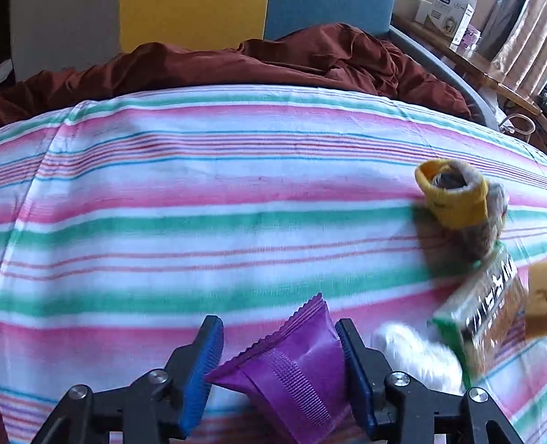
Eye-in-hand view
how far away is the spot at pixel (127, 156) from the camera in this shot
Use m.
0.175 m

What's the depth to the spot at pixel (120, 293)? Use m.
0.121 m

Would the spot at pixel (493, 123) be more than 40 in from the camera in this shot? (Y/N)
N

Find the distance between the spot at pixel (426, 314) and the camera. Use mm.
140 mm

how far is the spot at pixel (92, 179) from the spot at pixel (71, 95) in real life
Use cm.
17.8 cm

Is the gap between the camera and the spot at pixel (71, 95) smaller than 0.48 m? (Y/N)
Y

